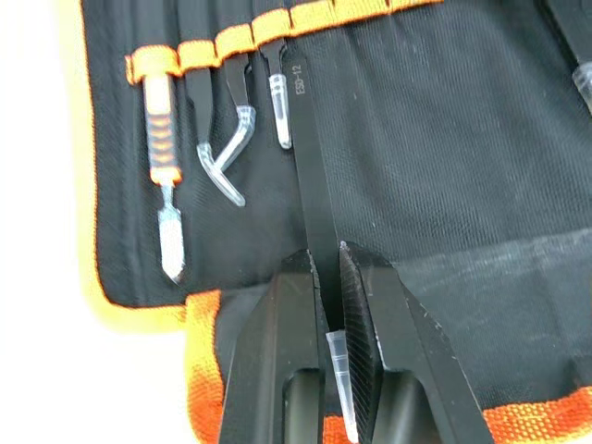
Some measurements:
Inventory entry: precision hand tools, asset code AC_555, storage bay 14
I want to know how far the tweezers @ (310, 186) is from the point at (412, 193). Report lengths in inches. Tell me briefly. Roughly 1.2 inches.
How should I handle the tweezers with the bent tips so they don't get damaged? Hold them by the body and leave the clear covers on the tips until you need them.
How far is it from the orange-striped handle @ (162, 111) over to the point at (148, 290) (inches)? Tell me briefly. About 2.3 inches.
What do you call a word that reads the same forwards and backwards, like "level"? A word that reads the same in both directions is called a palindrome.
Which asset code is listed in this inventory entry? The asset code listed is AC_555.
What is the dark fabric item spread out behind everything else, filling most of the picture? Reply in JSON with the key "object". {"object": "tool roll"}
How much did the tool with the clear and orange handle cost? Can't tell from the photo.
